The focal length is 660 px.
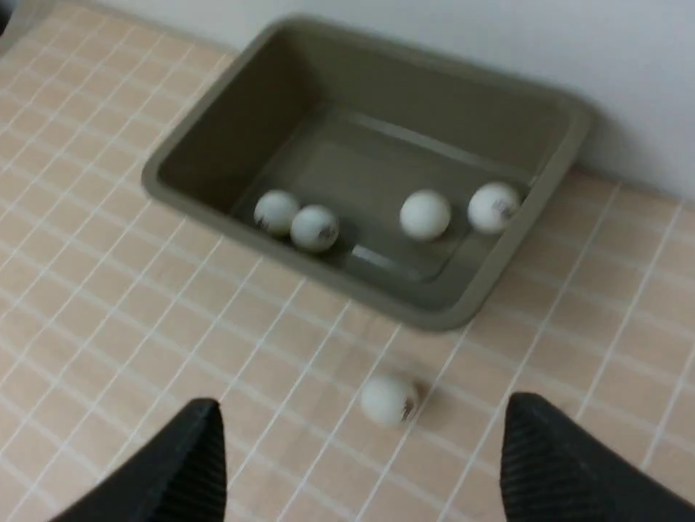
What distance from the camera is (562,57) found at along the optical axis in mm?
465

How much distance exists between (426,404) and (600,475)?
402mm

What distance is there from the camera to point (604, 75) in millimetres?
458

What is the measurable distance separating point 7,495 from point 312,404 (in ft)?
0.853

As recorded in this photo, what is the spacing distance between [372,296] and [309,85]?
0.943 ft

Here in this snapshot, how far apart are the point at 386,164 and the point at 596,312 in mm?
224

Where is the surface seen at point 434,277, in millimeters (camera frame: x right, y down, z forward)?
(70, 13, 530)

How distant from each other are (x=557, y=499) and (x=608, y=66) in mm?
421

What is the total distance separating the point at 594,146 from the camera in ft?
1.728

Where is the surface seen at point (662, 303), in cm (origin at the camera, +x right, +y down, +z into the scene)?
(22.7, 3.1, 47.7)

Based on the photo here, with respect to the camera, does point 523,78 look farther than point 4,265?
No

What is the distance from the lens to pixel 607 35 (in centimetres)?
42.6

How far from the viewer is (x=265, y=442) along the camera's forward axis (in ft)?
1.622

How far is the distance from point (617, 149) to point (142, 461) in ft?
1.633

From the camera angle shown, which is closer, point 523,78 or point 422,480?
point 422,480

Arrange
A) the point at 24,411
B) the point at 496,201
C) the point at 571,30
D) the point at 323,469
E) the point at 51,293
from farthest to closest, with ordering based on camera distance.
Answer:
1. the point at 51,293
2. the point at 24,411
3. the point at 496,201
4. the point at 323,469
5. the point at 571,30

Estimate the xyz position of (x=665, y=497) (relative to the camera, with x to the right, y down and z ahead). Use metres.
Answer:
(0.039, 0.029, 0.081)

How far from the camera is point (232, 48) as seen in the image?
72.6 centimetres

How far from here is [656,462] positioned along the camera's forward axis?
0.425m

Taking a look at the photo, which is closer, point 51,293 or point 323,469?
point 323,469

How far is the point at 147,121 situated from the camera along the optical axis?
70.0cm

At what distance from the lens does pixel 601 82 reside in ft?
1.526

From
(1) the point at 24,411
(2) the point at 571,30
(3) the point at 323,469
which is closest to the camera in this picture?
(2) the point at 571,30
